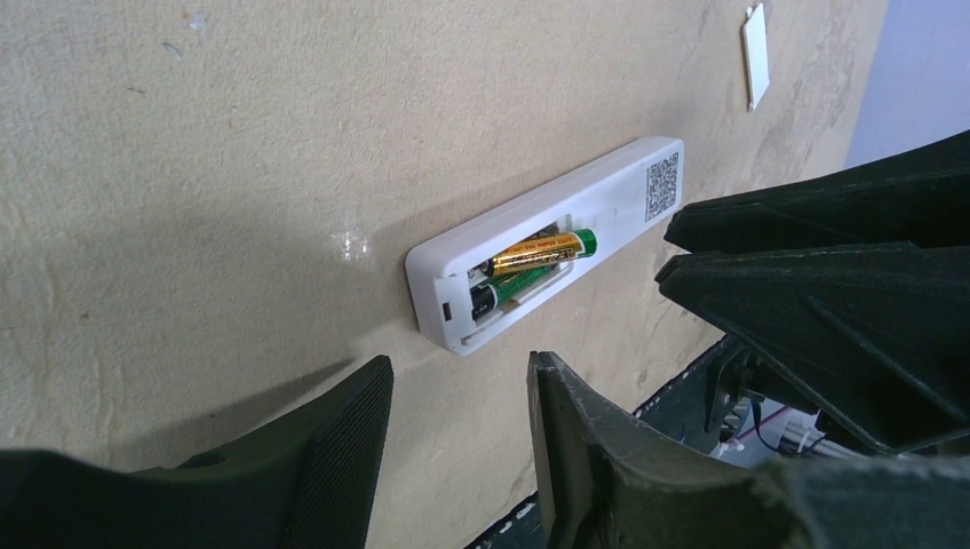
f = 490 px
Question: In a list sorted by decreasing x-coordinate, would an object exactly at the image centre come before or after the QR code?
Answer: After

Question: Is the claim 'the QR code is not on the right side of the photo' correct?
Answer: No

